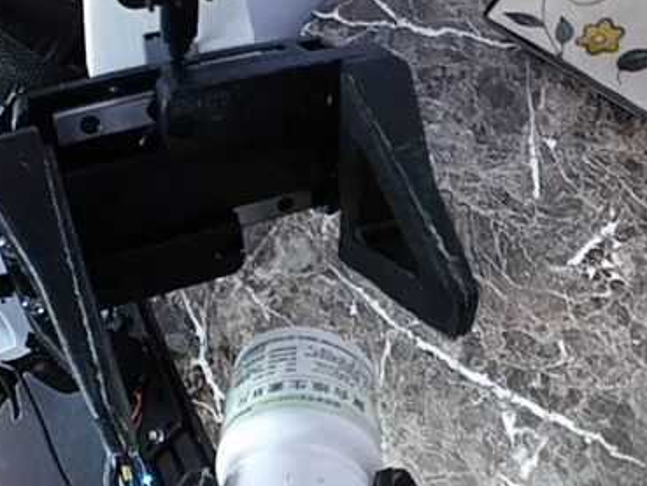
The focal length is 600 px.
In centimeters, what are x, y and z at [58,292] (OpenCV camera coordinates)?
(-5.5, 1.1, 11.6)

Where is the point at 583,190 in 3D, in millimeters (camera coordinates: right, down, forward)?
(169, -32, 365)

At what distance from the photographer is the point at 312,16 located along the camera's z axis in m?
0.630

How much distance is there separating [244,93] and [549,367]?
266 millimetres

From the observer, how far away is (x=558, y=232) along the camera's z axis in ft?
1.207

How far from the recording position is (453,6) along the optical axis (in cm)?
49.7

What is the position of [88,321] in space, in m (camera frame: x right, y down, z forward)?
(-0.047, 0.016, 0.114)

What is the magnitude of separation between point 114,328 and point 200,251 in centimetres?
47.6

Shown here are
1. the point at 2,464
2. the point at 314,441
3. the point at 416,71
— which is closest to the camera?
the point at 314,441

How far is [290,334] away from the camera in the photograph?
11.7 cm

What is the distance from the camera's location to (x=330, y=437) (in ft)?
0.303

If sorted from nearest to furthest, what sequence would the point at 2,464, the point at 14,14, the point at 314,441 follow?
the point at 314,441
the point at 14,14
the point at 2,464

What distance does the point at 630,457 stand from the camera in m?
0.290

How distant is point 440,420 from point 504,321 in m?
0.075

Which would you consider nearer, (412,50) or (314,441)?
(314,441)

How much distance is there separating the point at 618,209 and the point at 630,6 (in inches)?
6.09

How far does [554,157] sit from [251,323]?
0.283 m

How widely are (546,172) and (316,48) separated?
0.257m

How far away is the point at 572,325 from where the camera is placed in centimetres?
34.1

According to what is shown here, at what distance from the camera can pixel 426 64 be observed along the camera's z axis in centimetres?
49.3

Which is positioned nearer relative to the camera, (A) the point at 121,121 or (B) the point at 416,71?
(A) the point at 121,121

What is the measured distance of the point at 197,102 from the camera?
0.157 meters

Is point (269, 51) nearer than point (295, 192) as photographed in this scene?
Yes
